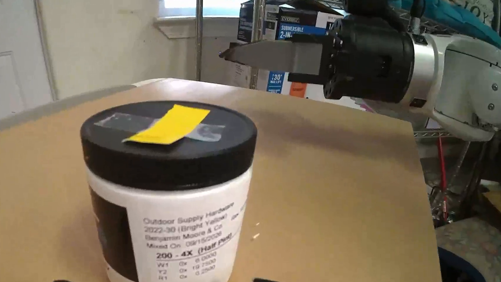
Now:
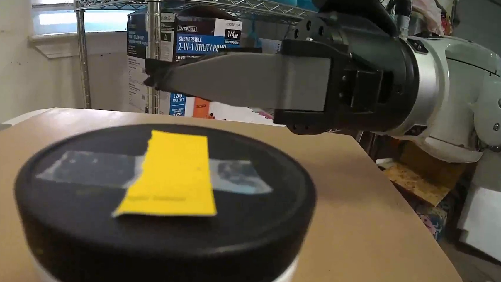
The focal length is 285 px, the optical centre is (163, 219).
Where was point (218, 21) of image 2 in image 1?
[320, 14]
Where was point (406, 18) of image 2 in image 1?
[418, 19]
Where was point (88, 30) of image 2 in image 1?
[206, 14]
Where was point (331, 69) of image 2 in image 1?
[322, 50]
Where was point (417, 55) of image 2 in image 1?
[417, 46]
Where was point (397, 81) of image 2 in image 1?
[394, 63]
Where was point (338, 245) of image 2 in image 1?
[335, 172]
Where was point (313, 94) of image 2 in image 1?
[312, 65]
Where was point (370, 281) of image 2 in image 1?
[345, 191]
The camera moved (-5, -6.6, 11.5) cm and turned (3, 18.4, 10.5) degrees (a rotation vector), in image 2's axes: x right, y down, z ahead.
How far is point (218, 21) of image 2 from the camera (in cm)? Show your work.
In image 1: (320, 14)
Lens distortion: too large to triangulate
Depth ~ 61.8 cm
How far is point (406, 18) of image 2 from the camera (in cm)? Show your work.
In image 1: (418, 19)
Lens distortion: too large to triangulate
Depth ~ 16.1 cm
